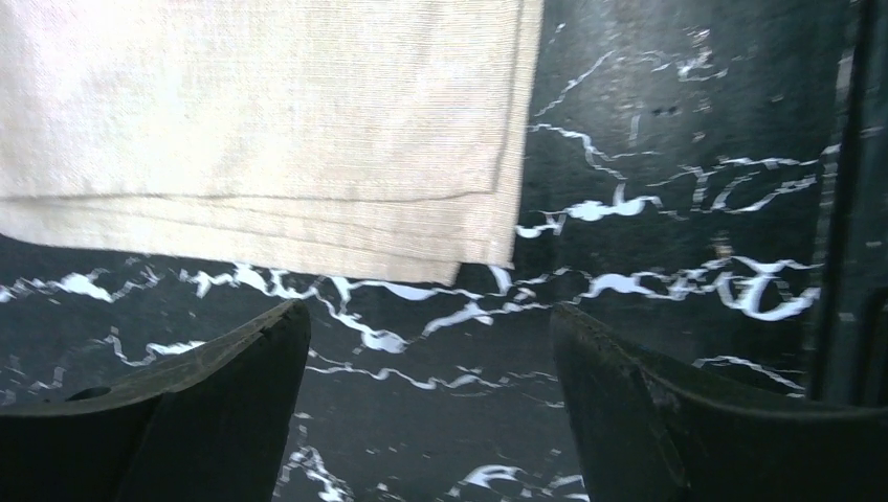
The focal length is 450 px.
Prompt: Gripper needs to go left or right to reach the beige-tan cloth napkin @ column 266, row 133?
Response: The beige-tan cloth napkin? left.

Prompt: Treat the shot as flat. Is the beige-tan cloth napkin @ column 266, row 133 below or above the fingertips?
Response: The beige-tan cloth napkin @ column 266, row 133 appears above the fingertips in the shot.

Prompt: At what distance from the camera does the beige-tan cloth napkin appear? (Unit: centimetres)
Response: It's 19.6 cm away.

